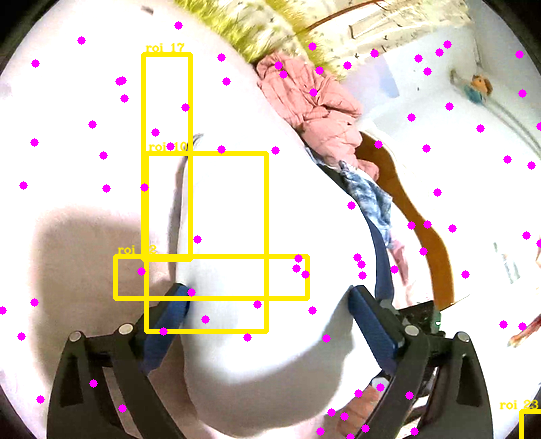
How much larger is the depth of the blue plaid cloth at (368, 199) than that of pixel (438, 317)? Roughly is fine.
Roughly 0.31 m
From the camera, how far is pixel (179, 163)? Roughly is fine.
Roughly 0.19 m
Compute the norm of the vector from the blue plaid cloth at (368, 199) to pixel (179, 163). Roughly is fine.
Roughly 0.46 m
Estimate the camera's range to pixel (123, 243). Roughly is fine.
Roughly 0.11 m
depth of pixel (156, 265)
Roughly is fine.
Roughly 0.13 m
